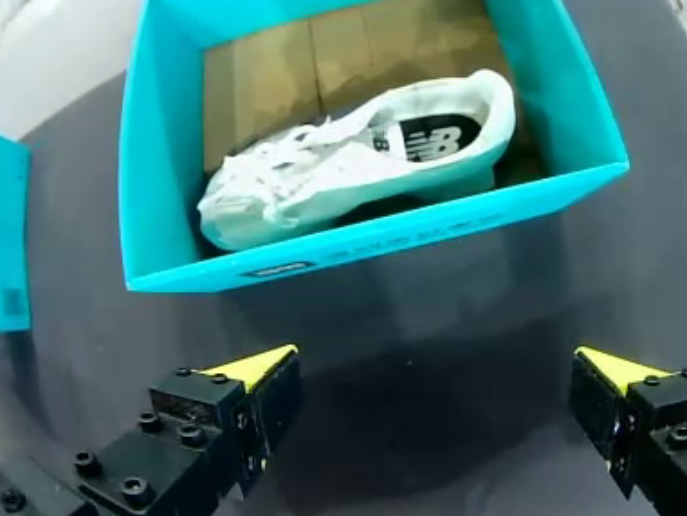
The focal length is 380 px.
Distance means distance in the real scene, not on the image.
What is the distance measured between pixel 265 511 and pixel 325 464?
113mm

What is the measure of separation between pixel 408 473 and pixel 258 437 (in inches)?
12.56

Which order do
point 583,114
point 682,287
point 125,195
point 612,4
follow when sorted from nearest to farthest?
1. point 583,114
2. point 125,195
3. point 682,287
4. point 612,4

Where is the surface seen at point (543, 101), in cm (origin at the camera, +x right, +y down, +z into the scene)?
(17.8, -14.2, 28.9)

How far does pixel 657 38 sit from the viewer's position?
31.0cm

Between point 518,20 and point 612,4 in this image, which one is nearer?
point 518,20

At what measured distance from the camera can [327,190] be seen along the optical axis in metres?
0.265

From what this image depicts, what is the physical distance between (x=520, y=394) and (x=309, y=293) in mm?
229

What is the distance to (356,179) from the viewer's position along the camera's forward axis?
0.261m

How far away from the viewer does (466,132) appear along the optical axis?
0.298 m

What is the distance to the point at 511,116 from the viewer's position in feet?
0.773

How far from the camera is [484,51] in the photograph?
0.348 m

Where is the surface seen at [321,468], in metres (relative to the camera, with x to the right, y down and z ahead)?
(-0.035, 0.222, 0.361)

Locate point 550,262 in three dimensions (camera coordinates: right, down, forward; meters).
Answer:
(0.199, 0.008, 0.329)

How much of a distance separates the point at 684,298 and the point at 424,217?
33.6cm

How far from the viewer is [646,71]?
1.028ft

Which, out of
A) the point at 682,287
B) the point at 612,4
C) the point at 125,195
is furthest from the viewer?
the point at 612,4

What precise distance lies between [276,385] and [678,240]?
0.432 m

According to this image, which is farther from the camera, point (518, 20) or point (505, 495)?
point (505, 495)

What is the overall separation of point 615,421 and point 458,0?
0.453 m

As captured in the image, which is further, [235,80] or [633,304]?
[235,80]

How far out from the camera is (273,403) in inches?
3.93

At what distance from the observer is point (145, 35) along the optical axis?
0.288m
